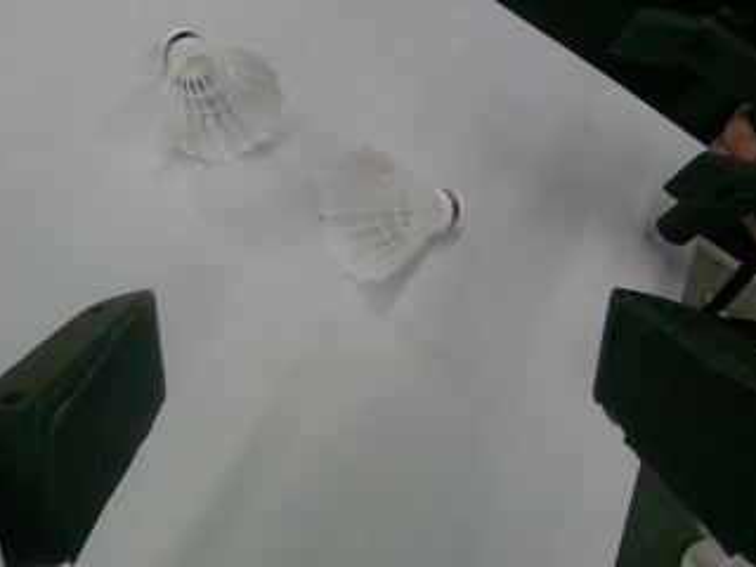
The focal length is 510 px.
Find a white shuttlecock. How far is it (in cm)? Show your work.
Location: (223, 95)
Edges: (164, 93), (282, 97)
Apparent span = sqrt((282 - 164)^2 + (97 - 93)^2) = 118 px
Actual span ≈ 6.7 cm
Distance from the camera = focal length * actual span / apparent span = 510 * 6.7 / 118 = 29.0 cm
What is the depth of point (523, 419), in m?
0.258
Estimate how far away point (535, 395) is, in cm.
26.7
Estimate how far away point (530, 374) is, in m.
0.272
